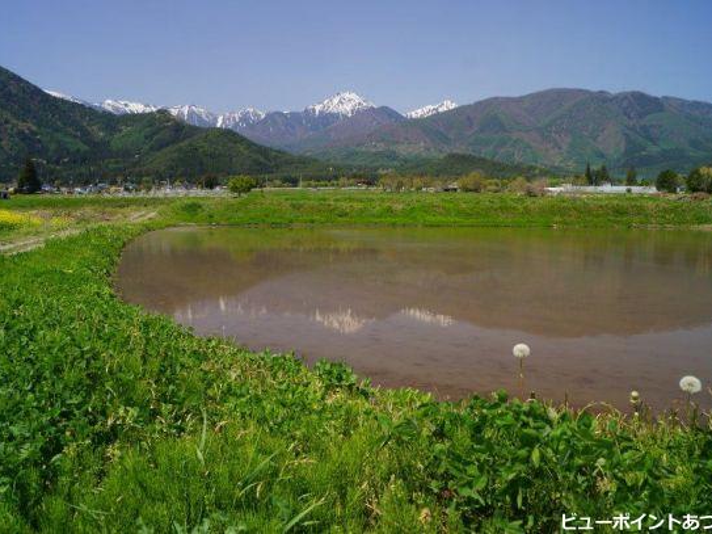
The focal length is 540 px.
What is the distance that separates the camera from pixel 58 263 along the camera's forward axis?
2034cm

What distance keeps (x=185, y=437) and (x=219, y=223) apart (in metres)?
49.8

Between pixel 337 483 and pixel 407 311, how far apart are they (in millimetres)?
12115

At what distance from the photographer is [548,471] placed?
4.18 meters

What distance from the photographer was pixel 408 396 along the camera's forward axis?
299 inches

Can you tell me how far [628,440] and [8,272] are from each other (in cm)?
1825

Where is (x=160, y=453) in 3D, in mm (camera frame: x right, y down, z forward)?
(-1812, 1727, 5021)

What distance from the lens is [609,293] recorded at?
20.2 m

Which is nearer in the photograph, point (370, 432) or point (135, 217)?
point (370, 432)

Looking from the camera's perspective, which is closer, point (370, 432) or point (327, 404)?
point (370, 432)

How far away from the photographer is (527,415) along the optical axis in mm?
4678

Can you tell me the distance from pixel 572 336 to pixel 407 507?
11017mm

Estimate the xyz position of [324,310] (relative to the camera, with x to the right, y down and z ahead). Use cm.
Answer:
(-99, 136, 1706)

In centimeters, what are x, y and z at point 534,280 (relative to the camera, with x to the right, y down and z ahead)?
(750, 55, 2281)

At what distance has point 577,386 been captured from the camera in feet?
33.8

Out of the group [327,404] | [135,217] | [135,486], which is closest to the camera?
[135,486]

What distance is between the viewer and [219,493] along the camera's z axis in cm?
440

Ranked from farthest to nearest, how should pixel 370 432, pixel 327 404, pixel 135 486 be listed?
1. pixel 327 404
2. pixel 370 432
3. pixel 135 486

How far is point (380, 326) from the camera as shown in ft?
49.5

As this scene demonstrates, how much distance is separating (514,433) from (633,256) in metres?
30.8

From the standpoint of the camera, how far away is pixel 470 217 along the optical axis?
56704 millimetres

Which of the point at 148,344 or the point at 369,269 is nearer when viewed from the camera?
the point at 148,344

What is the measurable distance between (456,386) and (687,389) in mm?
5002
